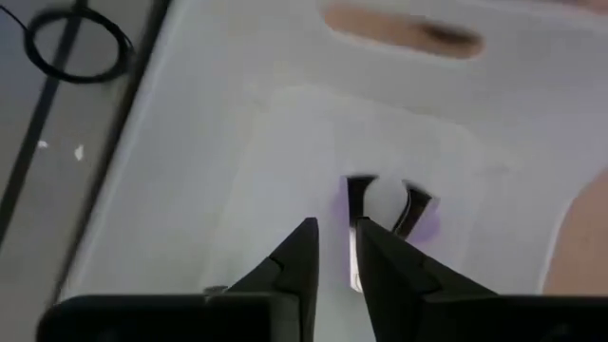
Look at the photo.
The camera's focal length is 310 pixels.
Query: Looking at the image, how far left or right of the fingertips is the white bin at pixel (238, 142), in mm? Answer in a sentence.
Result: The sideways correction needed to align the end effector with the white bin at pixel (238, 142) is 47 millimetres to the left.
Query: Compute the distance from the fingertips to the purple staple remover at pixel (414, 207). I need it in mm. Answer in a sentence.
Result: The separation between the fingertips and the purple staple remover at pixel (414, 207) measures 61 millimetres.
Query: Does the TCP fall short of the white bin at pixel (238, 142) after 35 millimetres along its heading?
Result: yes
